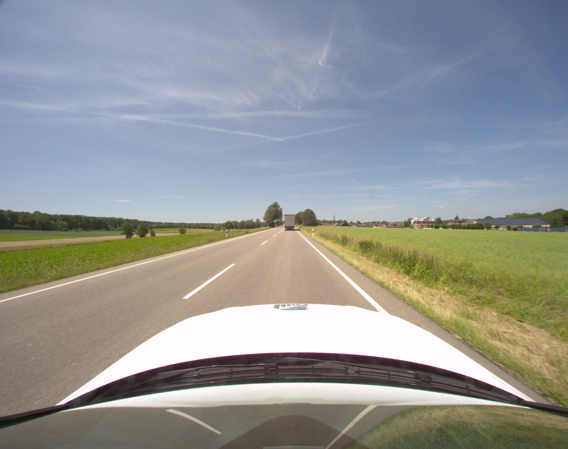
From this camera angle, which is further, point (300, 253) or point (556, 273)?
point (300, 253)

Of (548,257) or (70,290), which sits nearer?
(70,290)

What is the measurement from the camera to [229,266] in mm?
7898

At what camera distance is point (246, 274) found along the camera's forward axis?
6593 mm

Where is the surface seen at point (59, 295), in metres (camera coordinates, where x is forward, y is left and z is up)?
(4.79, 5.16, -1.61)

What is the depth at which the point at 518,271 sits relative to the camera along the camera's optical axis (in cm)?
592

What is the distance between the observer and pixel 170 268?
25.1ft

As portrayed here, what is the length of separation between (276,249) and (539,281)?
1056cm

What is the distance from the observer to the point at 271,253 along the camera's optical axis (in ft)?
37.0

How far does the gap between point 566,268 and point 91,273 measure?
15.0 meters

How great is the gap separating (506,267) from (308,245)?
10076 millimetres

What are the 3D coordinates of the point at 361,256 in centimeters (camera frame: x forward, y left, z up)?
(1159, -403, -181)

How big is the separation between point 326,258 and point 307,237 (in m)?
15.7

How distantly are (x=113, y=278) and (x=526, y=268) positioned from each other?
479 inches

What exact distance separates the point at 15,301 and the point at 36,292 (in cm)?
72

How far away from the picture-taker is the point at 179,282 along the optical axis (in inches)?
227

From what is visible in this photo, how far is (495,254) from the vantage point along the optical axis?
30.7 ft

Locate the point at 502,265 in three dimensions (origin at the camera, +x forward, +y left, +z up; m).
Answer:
(7.11, -7.19, -1.38)

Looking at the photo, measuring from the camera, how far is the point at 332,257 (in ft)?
31.7

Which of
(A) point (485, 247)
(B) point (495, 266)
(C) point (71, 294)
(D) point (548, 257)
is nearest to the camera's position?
(C) point (71, 294)

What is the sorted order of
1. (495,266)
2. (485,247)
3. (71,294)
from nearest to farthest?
(71,294), (495,266), (485,247)

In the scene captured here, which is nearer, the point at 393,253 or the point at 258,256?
the point at 393,253

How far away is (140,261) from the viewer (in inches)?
362
